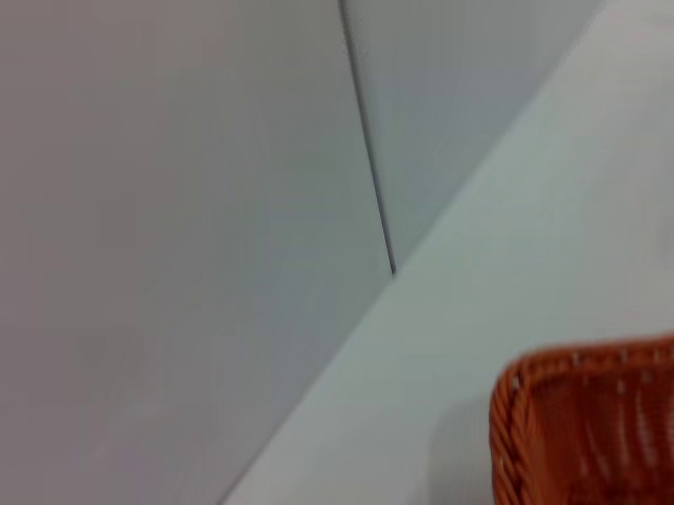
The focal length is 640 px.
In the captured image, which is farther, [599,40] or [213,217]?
[599,40]

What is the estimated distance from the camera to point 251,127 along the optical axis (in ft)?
0.930

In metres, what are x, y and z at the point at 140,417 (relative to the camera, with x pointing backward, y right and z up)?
(-0.302, -0.089, -0.076)

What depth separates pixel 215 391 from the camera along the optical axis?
0.344 metres

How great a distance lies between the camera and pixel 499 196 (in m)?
0.523

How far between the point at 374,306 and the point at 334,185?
0.135 m

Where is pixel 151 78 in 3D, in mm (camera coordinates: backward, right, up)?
(-231, -64, 63)

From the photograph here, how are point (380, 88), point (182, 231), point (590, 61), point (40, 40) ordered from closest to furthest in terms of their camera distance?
point (40, 40), point (182, 231), point (380, 88), point (590, 61)

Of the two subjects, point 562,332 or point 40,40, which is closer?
point 40,40

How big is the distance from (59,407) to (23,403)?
1.8 centimetres

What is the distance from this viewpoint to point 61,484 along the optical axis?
277 millimetres

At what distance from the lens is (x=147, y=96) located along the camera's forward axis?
0.233 meters

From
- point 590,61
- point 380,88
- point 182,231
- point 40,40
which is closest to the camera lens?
point 40,40

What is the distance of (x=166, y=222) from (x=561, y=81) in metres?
0.461

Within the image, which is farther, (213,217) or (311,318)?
(311,318)

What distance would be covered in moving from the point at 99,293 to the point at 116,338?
0.088ft

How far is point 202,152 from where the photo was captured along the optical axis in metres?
0.266

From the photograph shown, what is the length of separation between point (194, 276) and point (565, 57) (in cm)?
47.0

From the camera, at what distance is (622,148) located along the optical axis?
1.754ft

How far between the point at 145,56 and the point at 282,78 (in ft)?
0.249

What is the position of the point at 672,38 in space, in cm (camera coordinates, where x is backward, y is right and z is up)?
(-62.1, 32.9, 20.9)

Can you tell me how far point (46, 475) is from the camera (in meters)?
0.267

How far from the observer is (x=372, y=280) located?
445mm
